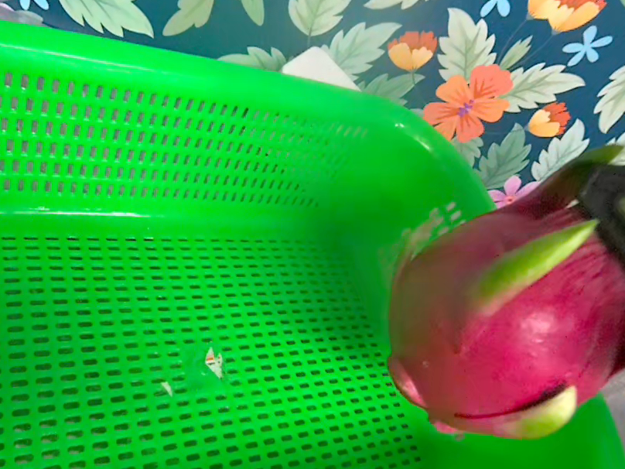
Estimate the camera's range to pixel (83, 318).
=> 10.5 inches
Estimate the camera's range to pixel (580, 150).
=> 22.1 inches
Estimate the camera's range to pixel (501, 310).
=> 9.2 inches
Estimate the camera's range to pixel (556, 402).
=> 9.5 inches
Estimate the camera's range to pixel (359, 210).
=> 16.1 inches
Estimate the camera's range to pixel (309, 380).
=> 13.1 inches
